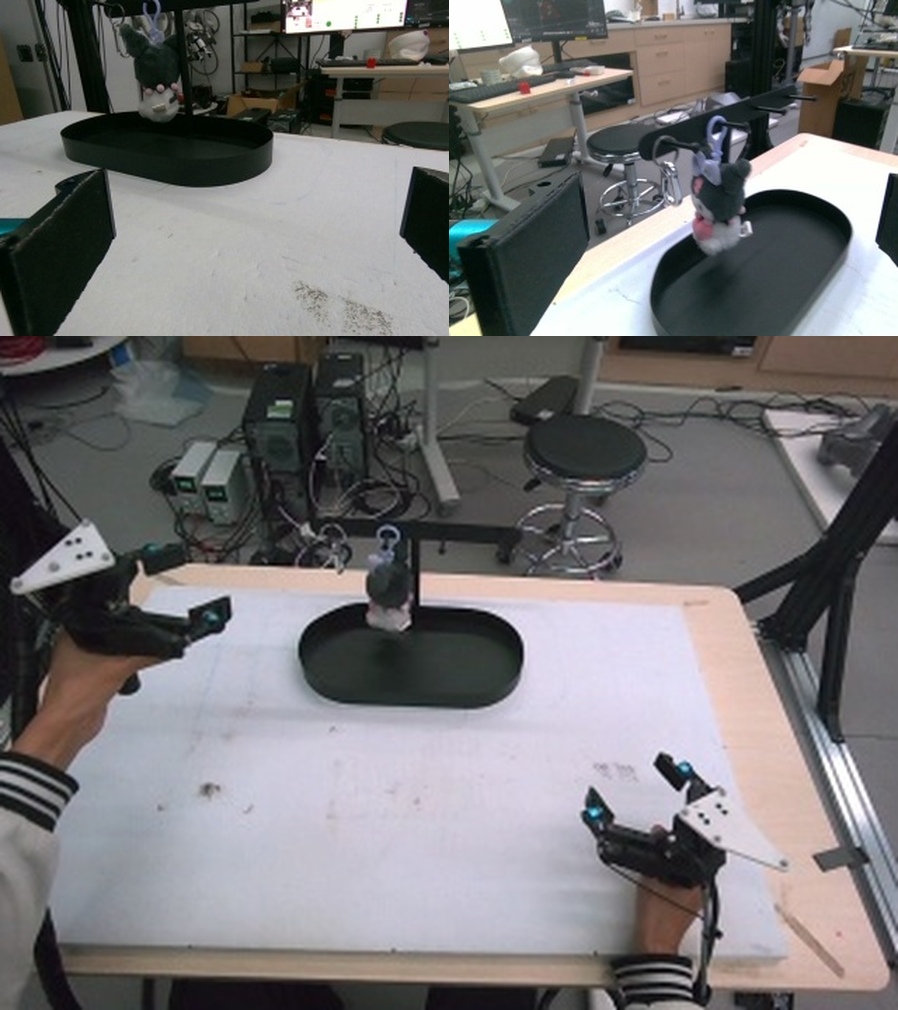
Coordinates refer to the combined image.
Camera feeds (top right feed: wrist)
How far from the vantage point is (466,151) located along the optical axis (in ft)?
7.983

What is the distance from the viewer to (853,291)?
12.60 inches

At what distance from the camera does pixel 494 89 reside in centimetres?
128.2

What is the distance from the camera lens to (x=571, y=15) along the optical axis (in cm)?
166.5

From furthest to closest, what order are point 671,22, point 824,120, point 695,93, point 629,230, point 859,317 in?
point 695,93 → point 671,22 → point 824,120 → point 629,230 → point 859,317

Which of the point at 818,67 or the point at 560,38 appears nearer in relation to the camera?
the point at 560,38

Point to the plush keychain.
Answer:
(717, 201)

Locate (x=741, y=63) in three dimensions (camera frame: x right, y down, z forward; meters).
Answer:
(0.678, -1.037, 2.967)

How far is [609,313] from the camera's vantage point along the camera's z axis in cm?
32.6

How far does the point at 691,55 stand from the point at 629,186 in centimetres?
201.6

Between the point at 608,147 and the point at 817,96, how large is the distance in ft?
5.335

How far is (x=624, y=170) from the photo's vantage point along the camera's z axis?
1425mm

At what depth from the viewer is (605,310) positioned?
332 millimetres

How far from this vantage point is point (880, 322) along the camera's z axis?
28.6 cm

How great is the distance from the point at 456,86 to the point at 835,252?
156.2cm

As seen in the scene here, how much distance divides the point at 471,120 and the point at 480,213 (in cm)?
48.4

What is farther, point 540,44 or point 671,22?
point 671,22

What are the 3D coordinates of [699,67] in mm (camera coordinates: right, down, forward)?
(276, -1044, 3155)
